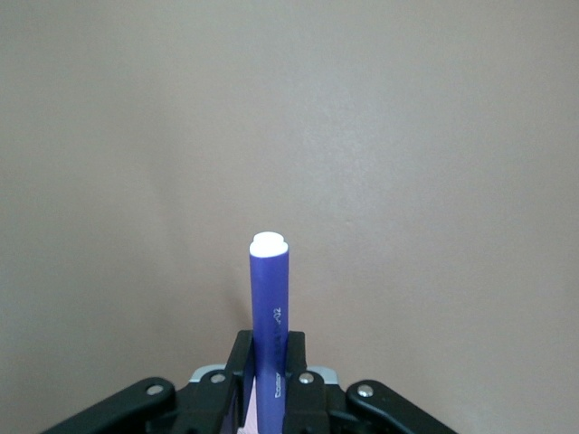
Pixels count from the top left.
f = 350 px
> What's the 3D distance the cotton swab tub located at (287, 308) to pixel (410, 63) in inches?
Not found.
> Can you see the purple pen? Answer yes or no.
Yes.
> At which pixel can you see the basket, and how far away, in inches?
Can't see any basket.
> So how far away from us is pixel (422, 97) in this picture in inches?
14
